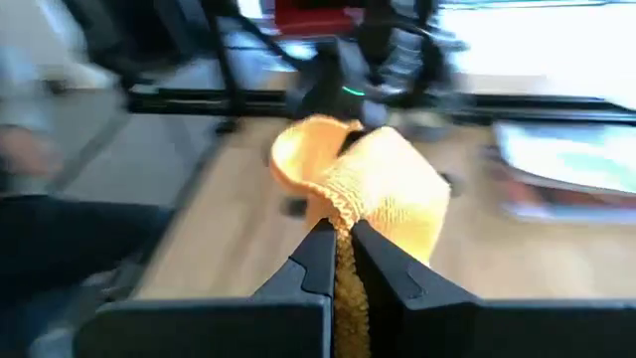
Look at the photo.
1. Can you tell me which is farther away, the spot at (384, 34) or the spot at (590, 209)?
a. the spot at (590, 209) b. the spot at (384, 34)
a
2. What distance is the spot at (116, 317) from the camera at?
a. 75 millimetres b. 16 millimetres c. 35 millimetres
c
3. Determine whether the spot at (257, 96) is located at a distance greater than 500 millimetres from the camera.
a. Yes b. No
a
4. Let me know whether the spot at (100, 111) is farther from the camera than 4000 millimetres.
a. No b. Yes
a
